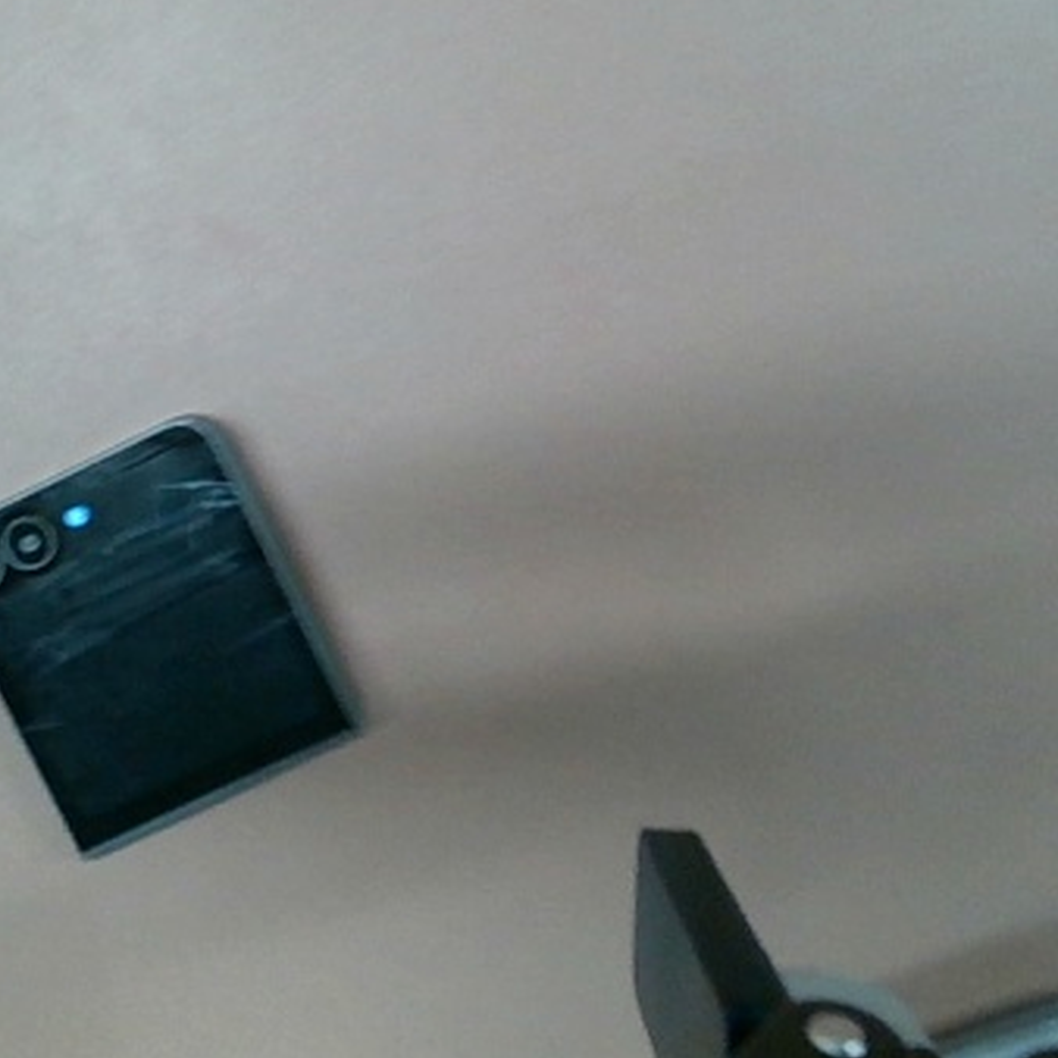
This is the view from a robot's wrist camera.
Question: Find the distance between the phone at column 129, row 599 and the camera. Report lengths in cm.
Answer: Its depth is about 28.8 cm.

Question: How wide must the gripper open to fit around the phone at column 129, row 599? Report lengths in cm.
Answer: roughly 7.6 cm

